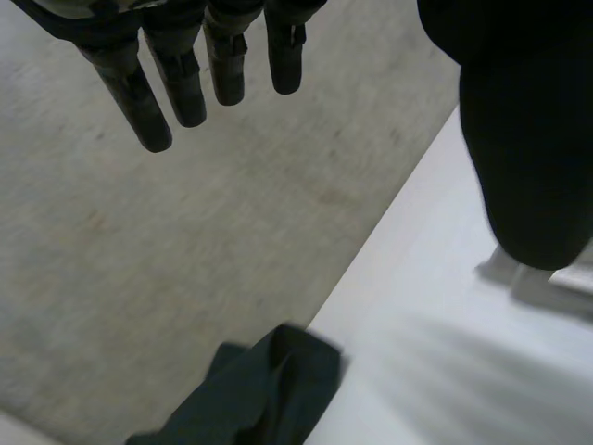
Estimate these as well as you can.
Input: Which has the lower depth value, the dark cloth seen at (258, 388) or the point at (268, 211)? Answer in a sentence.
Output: Between the point at (268, 211) and the dark cloth seen at (258, 388), the nearer to the camera turns out to be the dark cloth seen at (258, 388).
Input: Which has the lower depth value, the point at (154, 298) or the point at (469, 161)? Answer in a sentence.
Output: Between the point at (469, 161) and the point at (154, 298), the nearer to the camera turns out to be the point at (469, 161).
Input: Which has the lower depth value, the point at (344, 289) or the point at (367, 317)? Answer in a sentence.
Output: Between the point at (367, 317) and the point at (344, 289), the nearer to the camera turns out to be the point at (367, 317).
